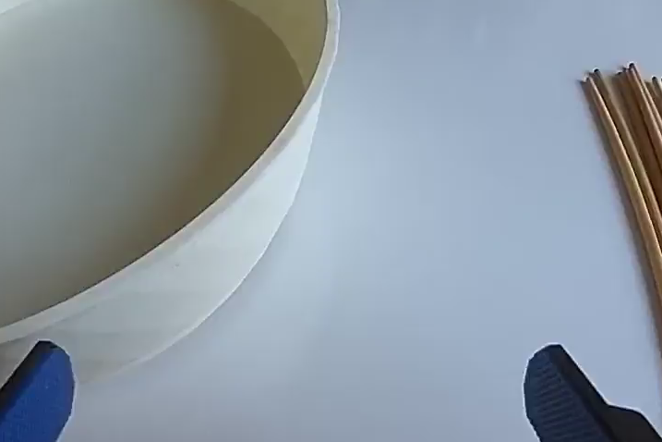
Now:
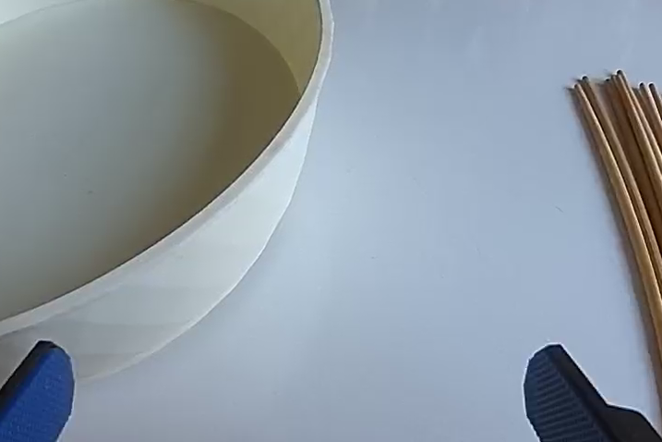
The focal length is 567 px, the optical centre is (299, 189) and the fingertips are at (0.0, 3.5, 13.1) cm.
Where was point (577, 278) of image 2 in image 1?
[588, 274]
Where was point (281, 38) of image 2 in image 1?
[285, 28]
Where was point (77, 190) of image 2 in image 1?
[75, 187]
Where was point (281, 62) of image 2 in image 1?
[284, 53]
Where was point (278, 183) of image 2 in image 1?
[282, 181]
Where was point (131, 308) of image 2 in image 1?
[131, 314]
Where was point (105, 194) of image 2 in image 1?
[105, 191]
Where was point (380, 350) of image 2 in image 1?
[387, 353]
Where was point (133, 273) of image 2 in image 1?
[133, 278]
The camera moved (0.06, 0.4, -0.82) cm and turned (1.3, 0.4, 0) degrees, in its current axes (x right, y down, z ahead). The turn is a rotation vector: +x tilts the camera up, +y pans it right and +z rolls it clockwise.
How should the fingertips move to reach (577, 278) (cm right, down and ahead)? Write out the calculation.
Same point in image 1: (588, 274)
Lens distortion: too large to triangulate
Depth by eye ≈ 23.2 cm
Right of the camera ≈ 12.5 cm
Down from the camera ≈ 4.0 cm
Offset = (right, down, depth) - fingertips = (12.5, 4.0, 23.2) - (0.0, 3.5, 13.1) = (12.5, 0.5, 10.1) cm
Is that point where the fingertips would close? no
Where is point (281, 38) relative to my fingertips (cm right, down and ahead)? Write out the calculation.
Same point in image 1: (285, 28)
Lens distortion: small
With the camera's turn undone = (285, 28) rotated by (-1.3, -0.4, 0) degrees = (281, 42)
Shift in y = 42 - 38 = 4 px, too small to triangulate
Depth by eye ≈ 29.2 cm
Right of the camera ≈ -1.0 cm
Down from the camera ≈ -8.0 cm
Offset = (right, down, depth) - fingertips = (-1.0, -8.0, 29.2) - (0.0, 3.5, 13.1) = (-1.0, -11.5, 16.1) cm
Is that point where the fingertips would close? no
